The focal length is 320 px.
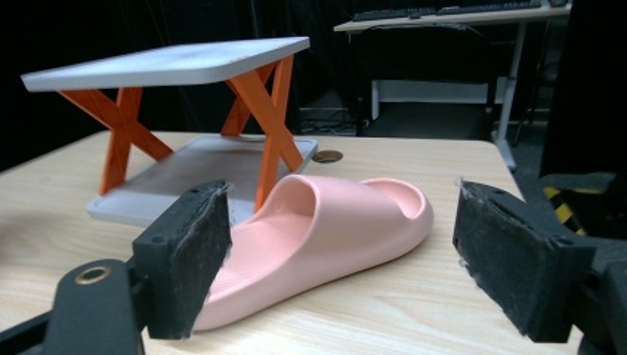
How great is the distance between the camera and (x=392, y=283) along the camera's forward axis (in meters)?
0.270

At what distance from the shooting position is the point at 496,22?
1.511 metres

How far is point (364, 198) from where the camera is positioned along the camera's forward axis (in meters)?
0.268

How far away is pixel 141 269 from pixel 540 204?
69.45 inches

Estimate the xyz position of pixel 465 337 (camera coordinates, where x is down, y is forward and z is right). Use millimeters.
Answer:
(111, 221, 105)

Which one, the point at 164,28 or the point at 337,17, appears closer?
the point at 164,28

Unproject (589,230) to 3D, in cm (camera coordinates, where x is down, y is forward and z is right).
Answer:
(20.4, 123.2, 106.7)

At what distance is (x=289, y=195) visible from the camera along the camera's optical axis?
304 mm

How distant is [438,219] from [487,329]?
0.132 metres

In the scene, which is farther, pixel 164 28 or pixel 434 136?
pixel 164 28

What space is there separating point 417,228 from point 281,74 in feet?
0.757

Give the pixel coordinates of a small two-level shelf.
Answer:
(166, 62)

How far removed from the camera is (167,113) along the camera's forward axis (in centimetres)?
166.9

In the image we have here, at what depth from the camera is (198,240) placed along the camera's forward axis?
0.076m

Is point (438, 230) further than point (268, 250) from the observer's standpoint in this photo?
Yes

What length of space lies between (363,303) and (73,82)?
1.083ft

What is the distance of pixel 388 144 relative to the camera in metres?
0.531

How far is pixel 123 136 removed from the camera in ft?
1.467
